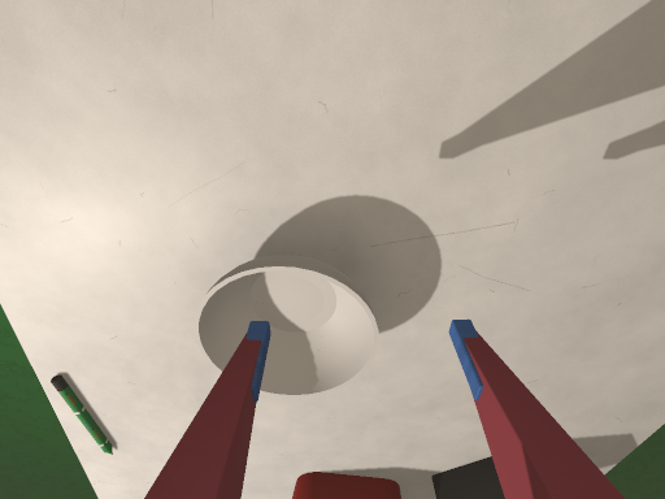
Quick one: lateral offset from the jaws to the pen (inches)? Return JSON. Positive means right.
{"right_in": -9.9}
Say whether the point at column 572, row 289 is less than 3 inches from the pincer tips. Return JSON.
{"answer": false}
Whether the bowl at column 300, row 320 is to the gripper's right. Return JSON.
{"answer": false}
What's the horizontal offset of the point at column 151, row 121 from the tool tip in this view (inches)? Return JSON. Positive means right.
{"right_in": -4.4}
